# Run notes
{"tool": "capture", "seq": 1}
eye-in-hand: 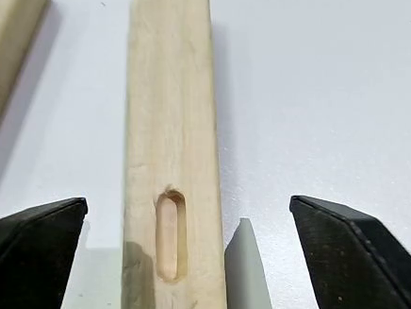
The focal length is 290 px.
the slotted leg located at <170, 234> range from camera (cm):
10.2
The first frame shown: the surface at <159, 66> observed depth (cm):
12.8
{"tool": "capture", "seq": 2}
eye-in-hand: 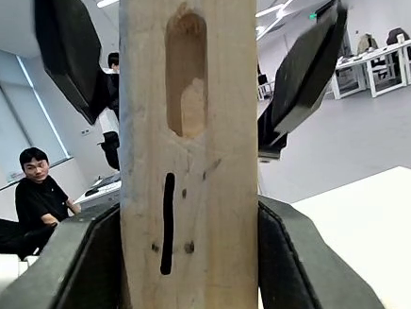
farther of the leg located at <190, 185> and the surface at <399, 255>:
surface at <399, 255>
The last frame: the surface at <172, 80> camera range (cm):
8.8
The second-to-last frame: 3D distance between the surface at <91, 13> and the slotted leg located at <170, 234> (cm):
14.0
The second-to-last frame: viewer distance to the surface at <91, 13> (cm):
17.1
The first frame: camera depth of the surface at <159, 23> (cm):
13.7
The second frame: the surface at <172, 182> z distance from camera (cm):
7.9
